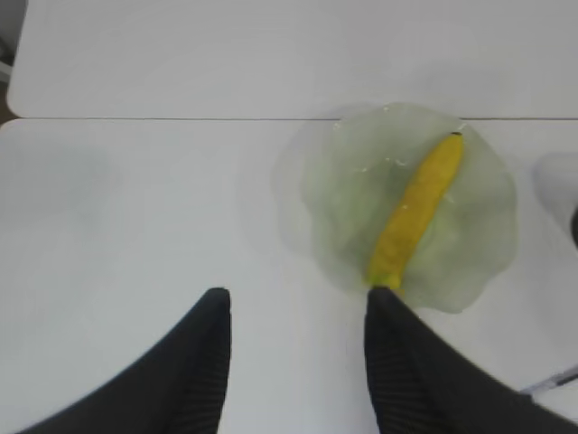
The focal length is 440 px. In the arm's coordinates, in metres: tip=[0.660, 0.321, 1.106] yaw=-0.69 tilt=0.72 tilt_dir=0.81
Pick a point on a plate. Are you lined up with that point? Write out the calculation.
Plate: at (343, 181)
Spot straight below the gripper: (268, 355)
Gap right in the picture: about 0.076 m
Gap up in the picture: about 0.180 m
Picture right, in the arm's axes = (cos(yaw), sin(yaw)) = (cos(-0.69), sin(-0.69)) = (0.771, -0.637)
Picture up, in the arm's axes = (-sin(yaw), cos(yaw)) = (0.637, 0.771)
Move = gap right * picture right + gap up * picture up = 0.076 * (0.771, -0.637) + 0.180 * (0.637, 0.771) = (0.173, 0.090) m
Target = tip + move = (0.660, 0.321) + (0.173, 0.090) = (0.833, 0.411) m
Length of the move = sqrt(0.173^2 + 0.090^2) = 0.195 m
Lined up (within 0.02 m)? 0.195 >= 0.02, so no
